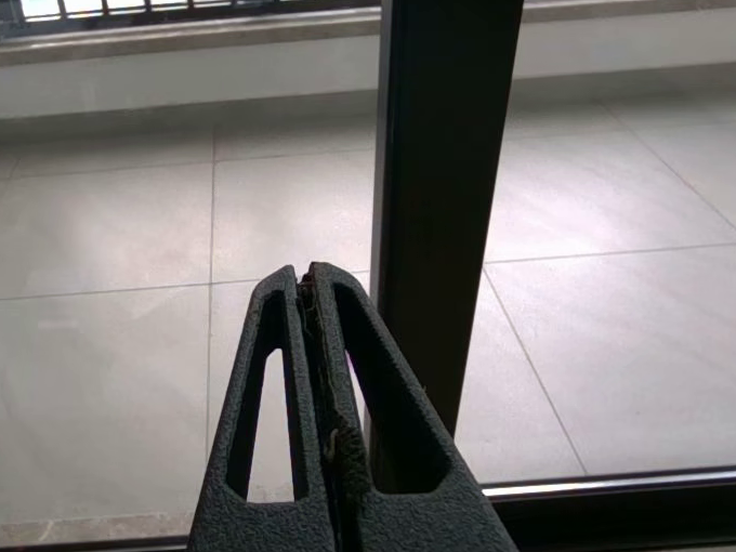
Q: how far away is the spot at pixel (7, 522) from the camera in this shot
A. 2.28 m
B. 1.06 m
A: B
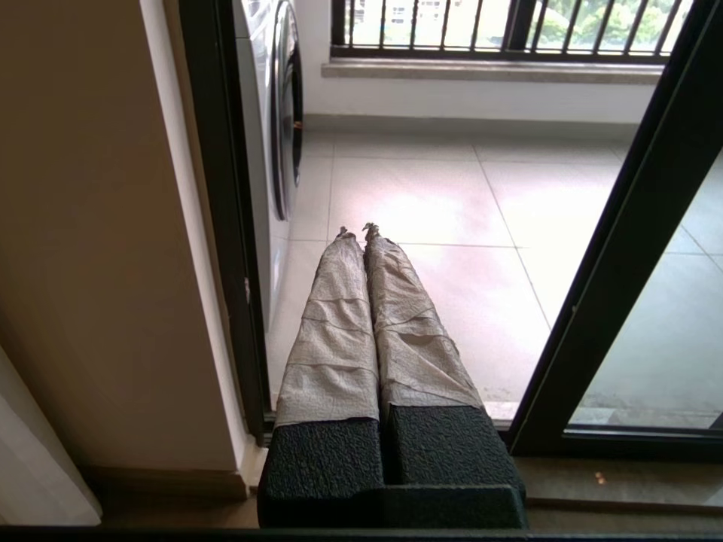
Q: how far away is the spot at pixel (431, 174) from the camera in this shot
A. 1.88 m
B. 3.42 m
A: A
